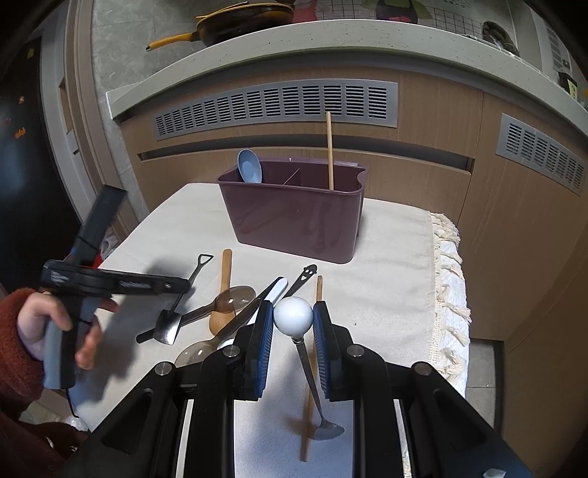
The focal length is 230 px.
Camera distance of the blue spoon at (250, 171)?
314 mm
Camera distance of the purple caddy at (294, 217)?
265 mm
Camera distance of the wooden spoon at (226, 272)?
292 mm
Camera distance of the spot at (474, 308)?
460 mm
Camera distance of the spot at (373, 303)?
234 mm
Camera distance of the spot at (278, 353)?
204 mm
